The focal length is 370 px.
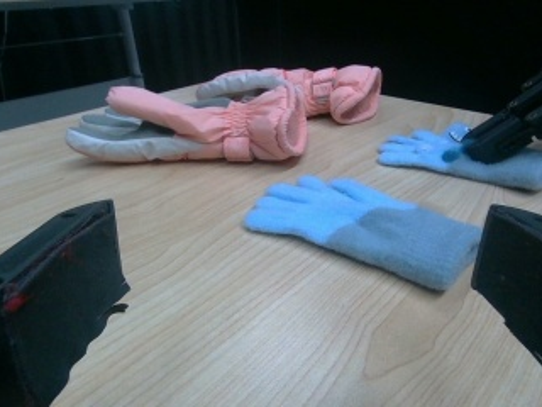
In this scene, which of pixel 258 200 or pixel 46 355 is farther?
pixel 258 200

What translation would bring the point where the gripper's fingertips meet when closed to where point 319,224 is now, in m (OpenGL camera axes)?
(0.022, -0.005, -0.106)

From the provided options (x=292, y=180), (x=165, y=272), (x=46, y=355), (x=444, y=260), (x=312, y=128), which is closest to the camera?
(x=46, y=355)

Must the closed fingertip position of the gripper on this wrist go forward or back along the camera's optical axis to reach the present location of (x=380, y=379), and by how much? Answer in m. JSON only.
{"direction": "forward", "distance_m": 0.030}

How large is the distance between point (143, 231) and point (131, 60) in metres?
1.537

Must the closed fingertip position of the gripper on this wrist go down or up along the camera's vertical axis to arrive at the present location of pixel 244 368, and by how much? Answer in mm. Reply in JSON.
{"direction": "down", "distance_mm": 59}

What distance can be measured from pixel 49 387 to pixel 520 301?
0.094 meters

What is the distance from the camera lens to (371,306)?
176 mm

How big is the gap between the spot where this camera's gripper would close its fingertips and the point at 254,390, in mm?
71

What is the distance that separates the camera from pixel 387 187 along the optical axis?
27.6 cm

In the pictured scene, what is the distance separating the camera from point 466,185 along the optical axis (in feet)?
0.904

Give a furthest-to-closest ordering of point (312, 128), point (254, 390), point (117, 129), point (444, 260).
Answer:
1. point (312, 128)
2. point (117, 129)
3. point (444, 260)
4. point (254, 390)

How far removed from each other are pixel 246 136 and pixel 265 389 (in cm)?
20.5

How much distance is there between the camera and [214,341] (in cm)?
16.1

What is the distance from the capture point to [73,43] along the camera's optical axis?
4.877 feet

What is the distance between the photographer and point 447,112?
42.7cm

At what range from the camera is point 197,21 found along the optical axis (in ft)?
5.603

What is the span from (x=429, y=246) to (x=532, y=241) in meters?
0.120

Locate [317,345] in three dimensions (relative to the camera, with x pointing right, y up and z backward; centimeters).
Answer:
(2.0, -6.1, -15.8)

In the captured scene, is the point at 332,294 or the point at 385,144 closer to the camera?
the point at 332,294

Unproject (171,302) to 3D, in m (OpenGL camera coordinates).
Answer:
(-0.049, -0.049, -0.181)

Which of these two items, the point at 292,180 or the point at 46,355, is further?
the point at 292,180

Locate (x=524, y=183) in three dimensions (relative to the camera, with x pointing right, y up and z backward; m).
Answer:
(0.179, 0.014, -0.263)

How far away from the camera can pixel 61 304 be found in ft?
0.230

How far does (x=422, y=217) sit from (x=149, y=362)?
0.160 meters

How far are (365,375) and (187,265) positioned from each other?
10.9cm

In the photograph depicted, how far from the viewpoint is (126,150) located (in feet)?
1.017
